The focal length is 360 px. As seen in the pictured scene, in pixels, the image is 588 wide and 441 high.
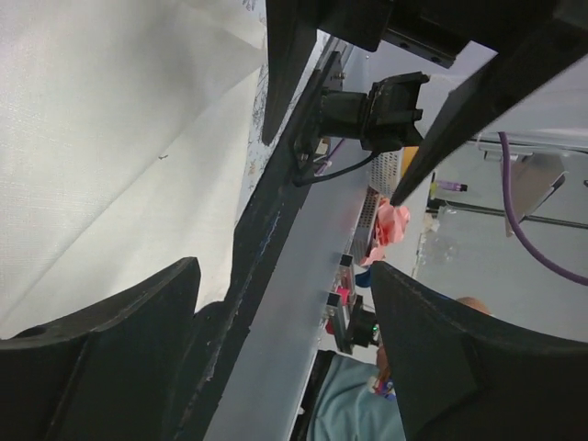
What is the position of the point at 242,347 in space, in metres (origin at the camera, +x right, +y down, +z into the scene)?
(-0.052, 0.144, 0.417)

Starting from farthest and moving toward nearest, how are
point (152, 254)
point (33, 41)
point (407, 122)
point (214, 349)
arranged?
point (407, 122), point (214, 349), point (152, 254), point (33, 41)

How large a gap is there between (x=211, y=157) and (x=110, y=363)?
0.220 meters

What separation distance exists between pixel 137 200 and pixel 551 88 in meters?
0.365

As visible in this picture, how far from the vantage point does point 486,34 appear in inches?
6.12

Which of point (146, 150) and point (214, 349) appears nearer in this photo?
point (146, 150)

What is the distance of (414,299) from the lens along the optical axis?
9.8cm

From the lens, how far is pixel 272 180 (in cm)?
40.7

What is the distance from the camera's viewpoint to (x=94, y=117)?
0.583 feet

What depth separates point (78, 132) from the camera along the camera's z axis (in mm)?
171

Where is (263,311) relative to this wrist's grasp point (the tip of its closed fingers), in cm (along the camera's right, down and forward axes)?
(-2.9, 9.4, 31.0)

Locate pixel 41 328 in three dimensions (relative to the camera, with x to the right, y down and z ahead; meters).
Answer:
(-0.052, 0.022, 0.076)

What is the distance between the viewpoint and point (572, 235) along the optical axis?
2.582m

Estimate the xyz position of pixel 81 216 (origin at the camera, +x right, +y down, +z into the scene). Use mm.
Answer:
(-105, -4, 182)

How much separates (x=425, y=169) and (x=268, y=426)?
0.544m

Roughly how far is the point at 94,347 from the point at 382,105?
1.423 feet

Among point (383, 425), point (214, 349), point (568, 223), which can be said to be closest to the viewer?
point (214, 349)

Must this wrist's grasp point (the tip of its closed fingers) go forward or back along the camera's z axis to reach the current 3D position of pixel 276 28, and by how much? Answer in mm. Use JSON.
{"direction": "forward", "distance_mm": 23}

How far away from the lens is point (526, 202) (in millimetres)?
804

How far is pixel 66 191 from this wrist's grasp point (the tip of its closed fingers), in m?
0.112

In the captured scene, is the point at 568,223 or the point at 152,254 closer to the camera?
the point at 152,254

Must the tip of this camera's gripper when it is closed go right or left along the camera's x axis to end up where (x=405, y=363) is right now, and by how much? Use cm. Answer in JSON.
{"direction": "right", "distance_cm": 3.6}

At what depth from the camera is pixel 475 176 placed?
2956 mm

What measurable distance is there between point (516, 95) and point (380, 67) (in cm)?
64.5

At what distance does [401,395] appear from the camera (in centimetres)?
10.7

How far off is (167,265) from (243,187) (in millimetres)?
119

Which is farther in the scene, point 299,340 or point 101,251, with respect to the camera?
point 299,340
